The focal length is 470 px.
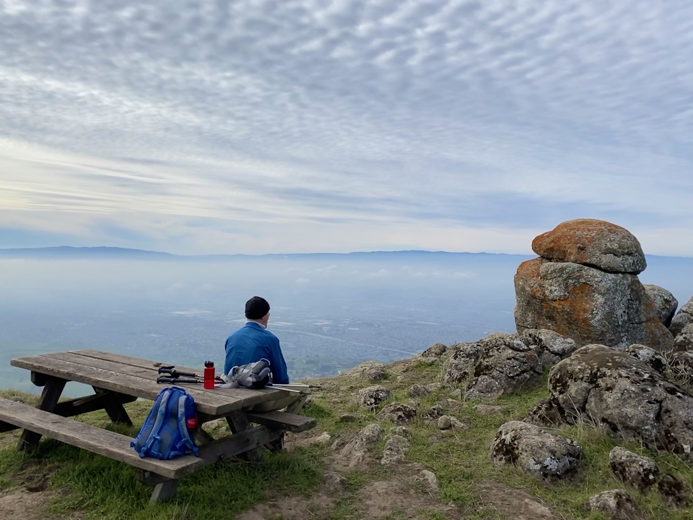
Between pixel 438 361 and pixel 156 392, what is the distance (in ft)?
29.5

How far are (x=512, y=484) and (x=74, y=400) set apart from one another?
22.7 feet

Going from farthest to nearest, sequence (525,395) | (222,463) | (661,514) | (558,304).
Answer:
(558,304), (525,395), (222,463), (661,514)

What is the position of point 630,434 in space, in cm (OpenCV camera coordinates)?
(386, 237, 640)

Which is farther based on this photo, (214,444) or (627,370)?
(627,370)

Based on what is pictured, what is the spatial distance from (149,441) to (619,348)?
430 inches

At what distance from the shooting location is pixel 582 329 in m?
11.7

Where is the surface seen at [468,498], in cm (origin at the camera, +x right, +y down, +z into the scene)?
(143, 280, 554)

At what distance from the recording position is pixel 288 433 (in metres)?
8.13

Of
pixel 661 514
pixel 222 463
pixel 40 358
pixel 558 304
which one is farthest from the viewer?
pixel 558 304

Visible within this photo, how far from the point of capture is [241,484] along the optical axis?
5.61 metres

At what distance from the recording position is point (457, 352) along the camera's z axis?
11.1 metres

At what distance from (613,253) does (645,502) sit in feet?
27.5

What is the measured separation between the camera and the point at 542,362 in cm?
1048

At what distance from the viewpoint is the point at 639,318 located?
12.0 meters

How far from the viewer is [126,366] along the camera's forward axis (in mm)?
7066

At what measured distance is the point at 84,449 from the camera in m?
6.40

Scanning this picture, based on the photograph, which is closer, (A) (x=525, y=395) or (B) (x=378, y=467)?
(B) (x=378, y=467)

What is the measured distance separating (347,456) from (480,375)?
418 centimetres

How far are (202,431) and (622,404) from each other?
18.9 ft

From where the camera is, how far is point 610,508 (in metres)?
5.01

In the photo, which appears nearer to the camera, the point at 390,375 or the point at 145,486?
the point at 145,486

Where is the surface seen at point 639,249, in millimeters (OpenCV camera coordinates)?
(7797, -267, 12555)
